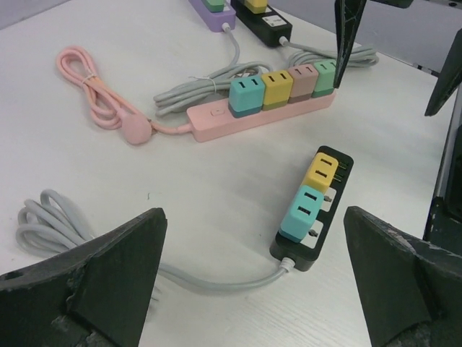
### Suppose the yellow plug located at x=323, y=168 were placed in the purple strip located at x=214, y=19's spot. Would it appear larger in the camera image than it does now?
no

### A person stands opposite the camera, facing it. Is 'reach right from the adapter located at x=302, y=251' the right advice for getting the purple strip?
yes

### The adapter gets reached by a sideways scan starting at the image centre if the scan goes which way, left or right?
right

### To drag a selection box from the center of the purple strip to the center of the adapter in top-origin pixel coordinates, would the y displacement be positive or negative?
positive

### If a scanner read the photo column by column starting from the right, which would it reach first: the teal plug located at x=299, y=218 or the purple strip?
the teal plug

